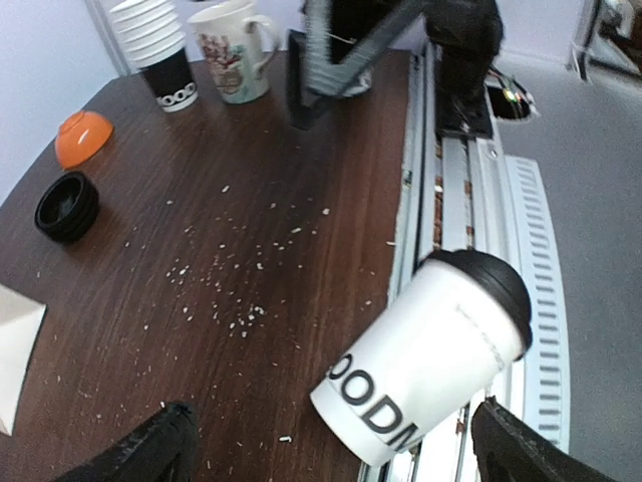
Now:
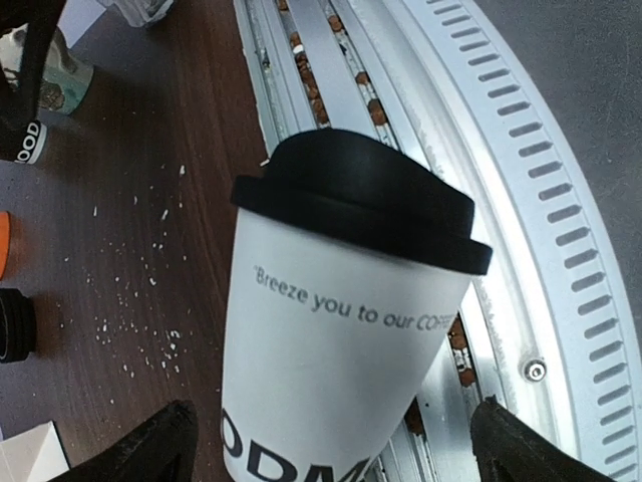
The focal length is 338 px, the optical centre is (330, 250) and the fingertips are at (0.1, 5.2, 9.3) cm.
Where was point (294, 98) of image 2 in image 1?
[425, 218]
